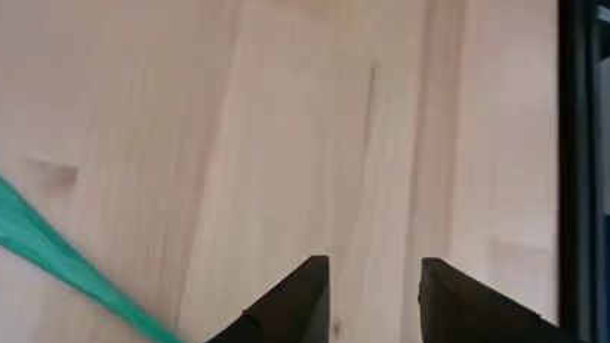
the surface at (52, 184) to the green handle seen at (30, 246) straight line ... 2.3 centimeters
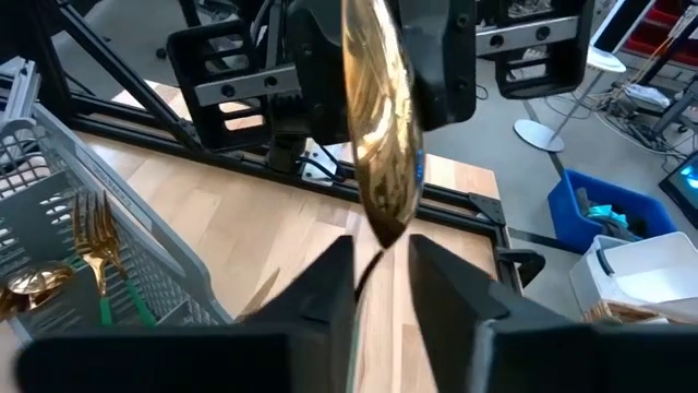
the surface at (524, 153) to the spoon seen at (381, 142) straight line ... 280.9 centimeters
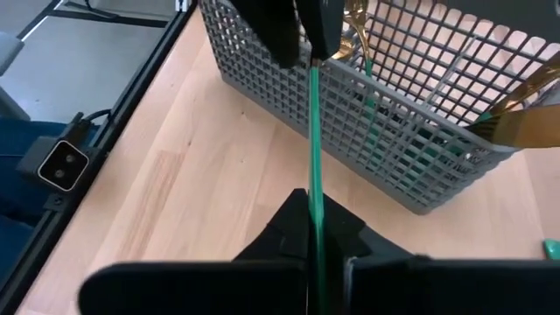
the surface at (412, 103) to the caddy seen at (457, 164) straight line ... 5.9 centimeters
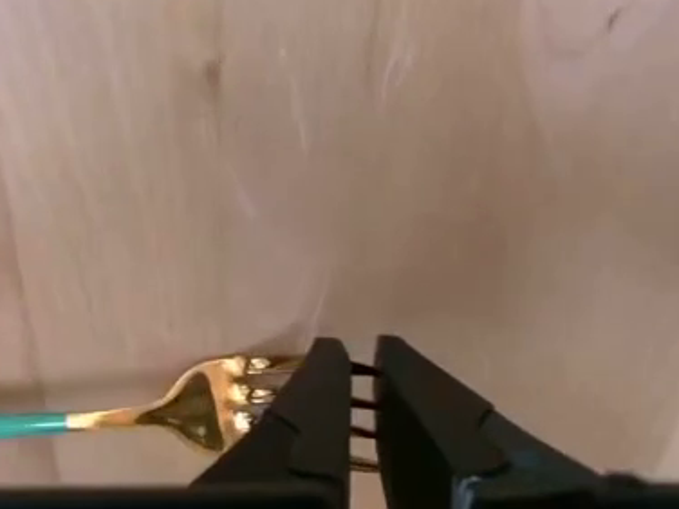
the surface at (576, 49) to the surface at (398, 121) straight line ... 2.8 centimeters
